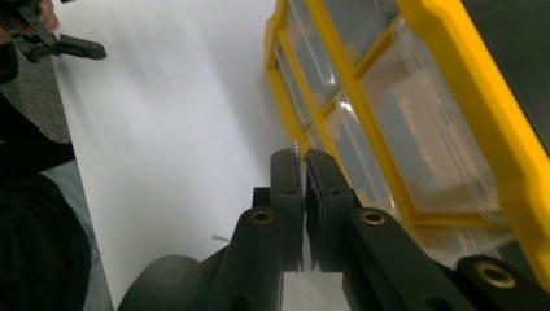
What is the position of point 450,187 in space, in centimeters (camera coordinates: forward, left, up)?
(16.8, -10.6, -1.9)

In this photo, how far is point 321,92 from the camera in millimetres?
295

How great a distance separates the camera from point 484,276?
54mm

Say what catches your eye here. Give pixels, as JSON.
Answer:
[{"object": "small thin screw", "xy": [296, 154]}]

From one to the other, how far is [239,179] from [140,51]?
25.2 cm

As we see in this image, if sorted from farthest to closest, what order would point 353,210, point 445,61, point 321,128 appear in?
point 321,128 > point 445,61 > point 353,210

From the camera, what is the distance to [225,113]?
1.409 feet

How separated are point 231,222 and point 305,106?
190mm

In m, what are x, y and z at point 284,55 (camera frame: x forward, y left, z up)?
(0.344, -0.013, 0.122)

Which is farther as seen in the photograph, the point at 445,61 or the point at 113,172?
the point at 113,172

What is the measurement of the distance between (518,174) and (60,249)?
53.3cm

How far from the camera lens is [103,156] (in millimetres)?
395

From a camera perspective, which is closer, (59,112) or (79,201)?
(79,201)

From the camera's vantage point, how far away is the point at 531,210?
113mm

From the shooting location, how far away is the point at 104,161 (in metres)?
0.39

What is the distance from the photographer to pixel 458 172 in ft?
0.52

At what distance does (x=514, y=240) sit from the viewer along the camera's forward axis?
0.14 m

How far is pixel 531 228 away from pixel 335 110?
18.9cm
